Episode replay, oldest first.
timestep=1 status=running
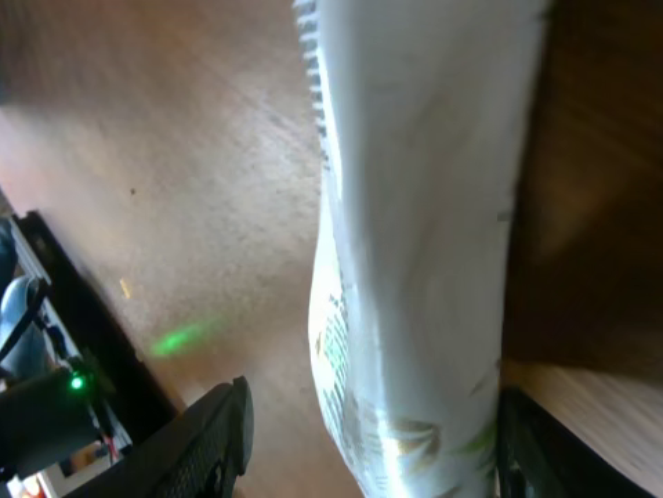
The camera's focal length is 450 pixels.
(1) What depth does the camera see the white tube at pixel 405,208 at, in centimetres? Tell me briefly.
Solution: About 7.2 centimeters.
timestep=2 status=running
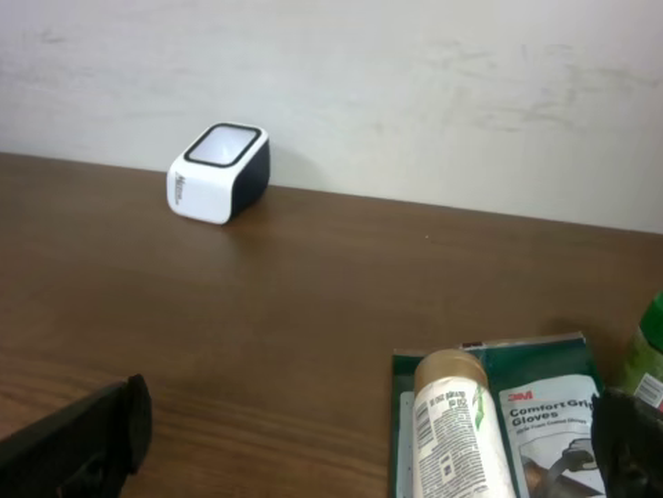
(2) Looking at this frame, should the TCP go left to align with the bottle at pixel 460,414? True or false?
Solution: false
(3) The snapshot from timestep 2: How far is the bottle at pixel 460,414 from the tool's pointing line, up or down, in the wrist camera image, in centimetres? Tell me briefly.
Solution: Looks like 11.1 centimeters down.
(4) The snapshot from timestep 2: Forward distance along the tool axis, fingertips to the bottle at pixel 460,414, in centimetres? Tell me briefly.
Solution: The bottle at pixel 460,414: 11.1 centimeters.
